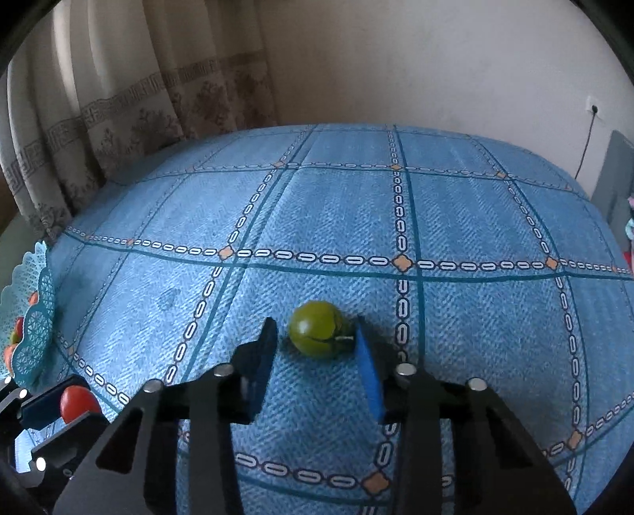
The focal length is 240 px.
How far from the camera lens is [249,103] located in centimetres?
82.4

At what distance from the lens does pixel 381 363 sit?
7.6cm

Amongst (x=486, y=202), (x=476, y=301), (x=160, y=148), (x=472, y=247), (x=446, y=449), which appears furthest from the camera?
(x=160, y=148)

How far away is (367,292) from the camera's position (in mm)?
140

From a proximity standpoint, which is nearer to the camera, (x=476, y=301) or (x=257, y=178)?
(x=476, y=301)

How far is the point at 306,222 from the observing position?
7.29 inches

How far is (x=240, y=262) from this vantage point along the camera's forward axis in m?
0.167

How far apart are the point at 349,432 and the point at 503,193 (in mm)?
242

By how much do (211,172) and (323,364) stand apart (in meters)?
0.255

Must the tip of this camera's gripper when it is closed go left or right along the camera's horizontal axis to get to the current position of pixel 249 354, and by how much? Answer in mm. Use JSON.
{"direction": "left", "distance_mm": 25}

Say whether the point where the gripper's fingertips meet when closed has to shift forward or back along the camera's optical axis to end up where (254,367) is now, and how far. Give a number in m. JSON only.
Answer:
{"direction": "back", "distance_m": 0.055}

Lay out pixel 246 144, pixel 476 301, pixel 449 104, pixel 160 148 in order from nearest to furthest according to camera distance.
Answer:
1. pixel 476 301
2. pixel 246 144
3. pixel 160 148
4. pixel 449 104

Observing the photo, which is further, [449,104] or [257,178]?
[449,104]

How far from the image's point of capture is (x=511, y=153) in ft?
0.790

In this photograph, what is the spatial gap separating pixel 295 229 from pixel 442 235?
109 millimetres

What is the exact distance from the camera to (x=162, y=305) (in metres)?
0.149

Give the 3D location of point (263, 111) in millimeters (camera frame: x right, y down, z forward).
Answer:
(-219, -619, 871)

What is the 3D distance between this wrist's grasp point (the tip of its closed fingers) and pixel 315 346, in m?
0.031

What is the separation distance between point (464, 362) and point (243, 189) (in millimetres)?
231

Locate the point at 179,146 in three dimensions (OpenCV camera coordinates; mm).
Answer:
(-269, -224, 393)

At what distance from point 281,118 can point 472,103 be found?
800 mm

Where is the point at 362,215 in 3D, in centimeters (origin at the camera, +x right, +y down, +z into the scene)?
(3.5, -3.4, 18.4)

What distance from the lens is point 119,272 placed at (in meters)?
0.176

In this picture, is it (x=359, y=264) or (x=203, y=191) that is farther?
(x=203, y=191)

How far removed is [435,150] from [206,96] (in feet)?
2.042

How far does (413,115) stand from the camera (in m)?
0.789

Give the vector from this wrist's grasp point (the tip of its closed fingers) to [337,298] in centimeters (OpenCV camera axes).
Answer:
(1.1, -1.4, 1.3)
